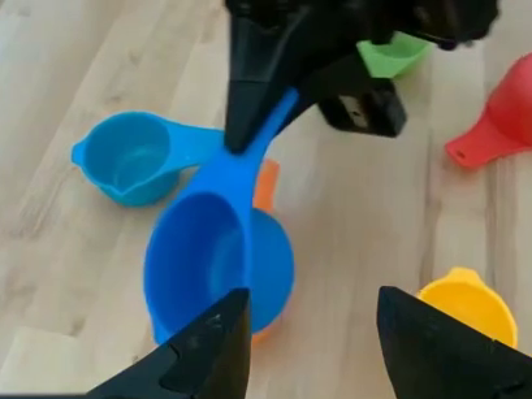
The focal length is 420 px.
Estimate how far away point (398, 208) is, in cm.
33.7
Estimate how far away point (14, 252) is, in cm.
33.3
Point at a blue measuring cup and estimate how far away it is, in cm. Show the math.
Location: (138, 148)
Opposite edges: (118, 114), (177, 180)
Apparent span = √((177 − 118)² + (180 − 114)²) = 89 px
Real span ≈ 7.0 cm
Distance from the camera = focal length × real span ÷ apparent span = 420 × 7.0 ÷ 89 = 33.0 cm
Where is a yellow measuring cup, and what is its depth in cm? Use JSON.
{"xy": [459, 294], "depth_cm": 27.9}
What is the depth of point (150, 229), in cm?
33.7
